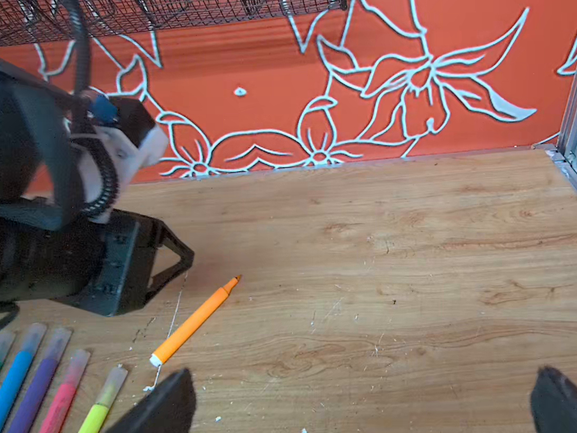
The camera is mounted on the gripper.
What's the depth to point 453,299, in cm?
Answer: It's roughly 38.8 cm from the lens.
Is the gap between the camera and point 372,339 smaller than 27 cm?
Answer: No
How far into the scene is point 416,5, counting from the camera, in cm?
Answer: Somewhere near 47.9 cm.
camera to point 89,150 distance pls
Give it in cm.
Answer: 27.0 cm, roughly.
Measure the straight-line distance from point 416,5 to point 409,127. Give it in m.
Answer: Best guess: 0.189 m.
